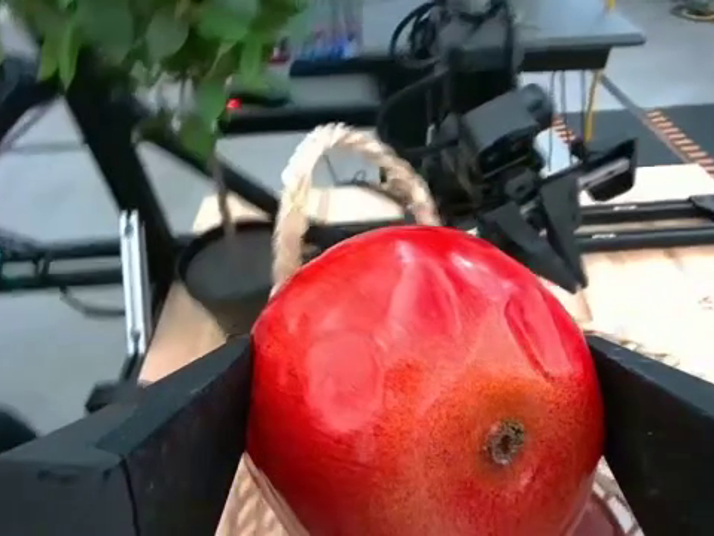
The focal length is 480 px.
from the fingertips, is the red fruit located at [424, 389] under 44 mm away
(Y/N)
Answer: Y
